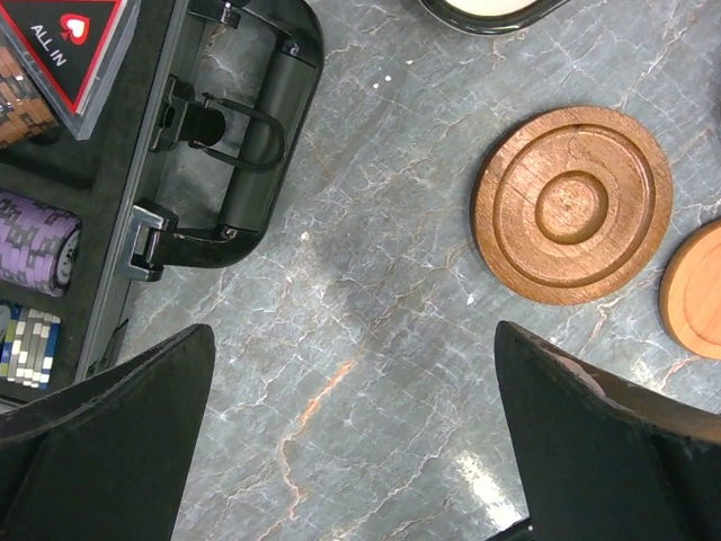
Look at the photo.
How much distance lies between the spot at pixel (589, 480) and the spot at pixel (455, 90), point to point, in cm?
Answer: 21.5 cm.
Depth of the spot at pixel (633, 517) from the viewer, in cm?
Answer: 7.4 cm.
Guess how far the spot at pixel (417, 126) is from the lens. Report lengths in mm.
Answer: 261 mm.
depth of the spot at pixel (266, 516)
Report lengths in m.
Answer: 0.326 m.
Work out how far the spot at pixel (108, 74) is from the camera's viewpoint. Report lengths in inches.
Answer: 8.0 in.
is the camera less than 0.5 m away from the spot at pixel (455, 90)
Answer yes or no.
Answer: Yes.
